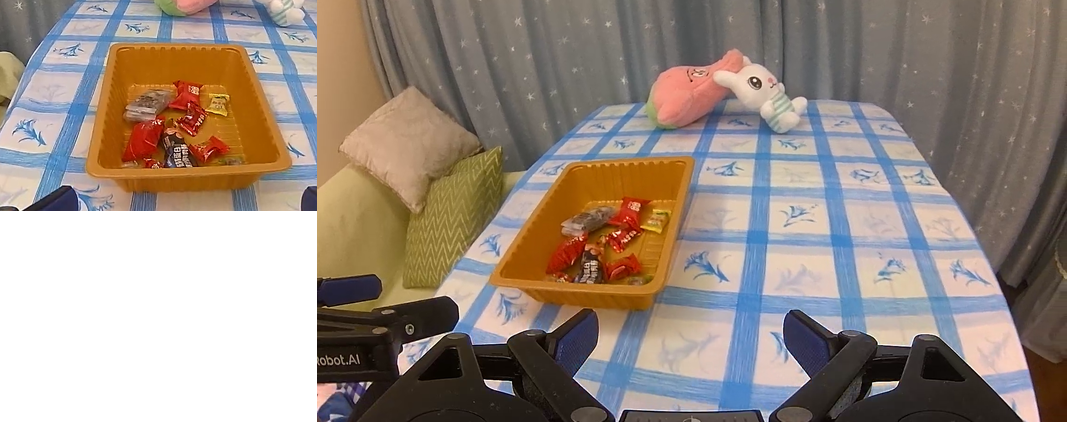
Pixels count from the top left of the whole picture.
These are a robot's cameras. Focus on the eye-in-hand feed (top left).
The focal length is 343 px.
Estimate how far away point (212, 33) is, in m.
0.721
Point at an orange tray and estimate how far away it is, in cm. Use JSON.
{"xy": [117, 73], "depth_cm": 49.9}
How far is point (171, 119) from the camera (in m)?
0.475
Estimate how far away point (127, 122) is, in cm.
48.2
